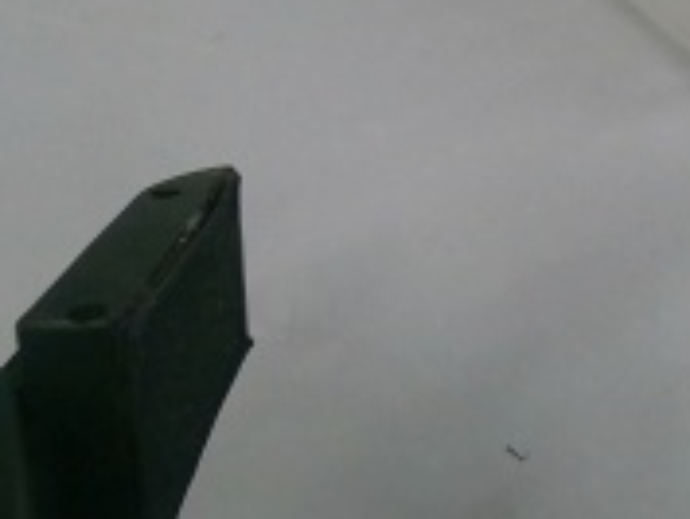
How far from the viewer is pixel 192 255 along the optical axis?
0.085 metres

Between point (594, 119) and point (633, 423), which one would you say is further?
point (594, 119)

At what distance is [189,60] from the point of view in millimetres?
204

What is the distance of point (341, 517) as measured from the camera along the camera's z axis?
0.484 ft

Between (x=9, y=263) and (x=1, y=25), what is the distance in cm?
7.2

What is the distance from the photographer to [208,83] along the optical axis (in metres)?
0.200

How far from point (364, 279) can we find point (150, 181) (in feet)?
0.175

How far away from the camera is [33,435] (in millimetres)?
72

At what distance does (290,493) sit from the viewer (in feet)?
0.494

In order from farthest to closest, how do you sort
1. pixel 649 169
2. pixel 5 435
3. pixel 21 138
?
pixel 21 138
pixel 649 169
pixel 5 435

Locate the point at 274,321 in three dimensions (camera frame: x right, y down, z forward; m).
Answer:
(-0.013, 0.012, 0.167)

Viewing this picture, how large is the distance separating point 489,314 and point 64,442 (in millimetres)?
103

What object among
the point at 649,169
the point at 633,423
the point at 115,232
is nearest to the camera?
the point at 115,232

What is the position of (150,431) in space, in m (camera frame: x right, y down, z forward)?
(-0.016, 0.015, 0.076)

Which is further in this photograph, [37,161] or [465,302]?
[37,161]

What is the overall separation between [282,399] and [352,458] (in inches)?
0.67

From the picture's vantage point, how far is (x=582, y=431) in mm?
150

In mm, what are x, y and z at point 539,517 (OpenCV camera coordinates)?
(33, 43, 144)

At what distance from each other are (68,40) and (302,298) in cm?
9.6

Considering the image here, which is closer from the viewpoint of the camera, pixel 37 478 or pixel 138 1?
pixel 37 478

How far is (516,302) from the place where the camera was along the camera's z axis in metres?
0.164

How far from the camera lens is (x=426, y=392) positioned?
15.7 cm
